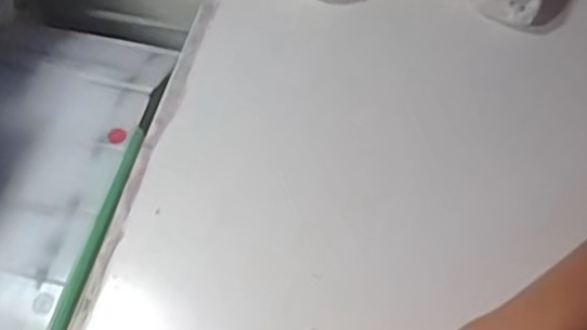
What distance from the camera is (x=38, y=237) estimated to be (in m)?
0.388

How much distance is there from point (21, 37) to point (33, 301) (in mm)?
173

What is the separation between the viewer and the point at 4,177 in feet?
1.334

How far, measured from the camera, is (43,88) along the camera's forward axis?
435 millimetres

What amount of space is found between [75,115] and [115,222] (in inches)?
2.64

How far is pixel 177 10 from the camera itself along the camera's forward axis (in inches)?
19.52

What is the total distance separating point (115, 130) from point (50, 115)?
41mm

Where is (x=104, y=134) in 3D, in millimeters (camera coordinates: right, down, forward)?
(-101, -16, 413)

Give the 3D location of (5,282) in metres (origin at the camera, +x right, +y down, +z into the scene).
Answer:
(-0.140, 0.057, 0.376)

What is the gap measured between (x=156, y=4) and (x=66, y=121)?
0.384 feet

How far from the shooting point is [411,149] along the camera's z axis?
0.527m

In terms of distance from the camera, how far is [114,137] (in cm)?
41.2

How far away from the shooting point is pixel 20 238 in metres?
0.388

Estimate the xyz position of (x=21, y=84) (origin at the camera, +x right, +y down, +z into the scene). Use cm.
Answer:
(-15.5, -4.6, 43.6)

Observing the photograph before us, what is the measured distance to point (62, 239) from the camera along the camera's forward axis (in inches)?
15.24

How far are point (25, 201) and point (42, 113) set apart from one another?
5.4 cm

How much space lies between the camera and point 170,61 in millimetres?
455
